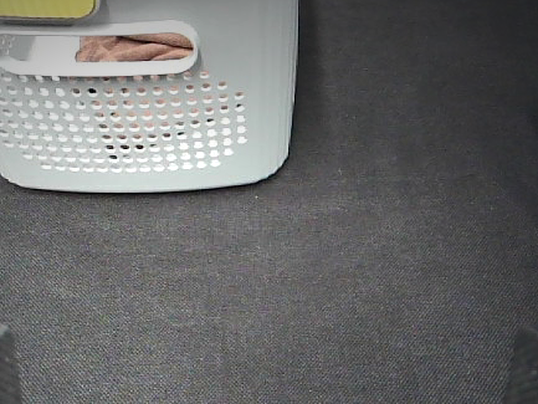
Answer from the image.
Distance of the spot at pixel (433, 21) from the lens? about 560 millimetres
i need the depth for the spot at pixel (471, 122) about 476 millimetres
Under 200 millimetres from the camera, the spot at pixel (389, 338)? no
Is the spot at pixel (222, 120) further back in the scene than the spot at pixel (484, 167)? no
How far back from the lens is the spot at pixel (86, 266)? about 402 millimetres
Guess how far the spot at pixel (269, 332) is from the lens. about 368 millimetres
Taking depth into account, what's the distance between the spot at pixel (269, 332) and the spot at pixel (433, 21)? about 343 millimetres
